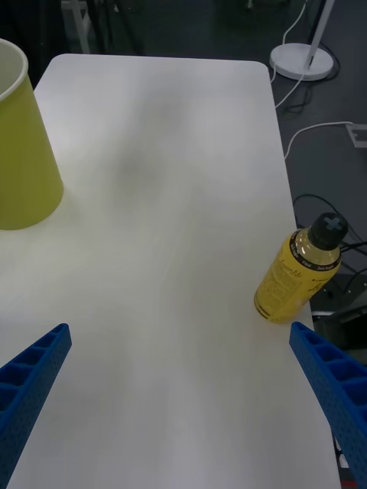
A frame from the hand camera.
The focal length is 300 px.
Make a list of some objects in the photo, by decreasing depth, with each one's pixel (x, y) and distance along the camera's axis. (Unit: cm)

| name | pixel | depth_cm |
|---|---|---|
| white round stand base | [289, 59] | 215.1 |
| black cable | [352, 230] | 142.5 |
| black cable | [353, 246] | 137.2 |
| yellow-green bucket | [31, 187] | 47.2 |
| yellow bottle | [310, 257] | 30.4 |

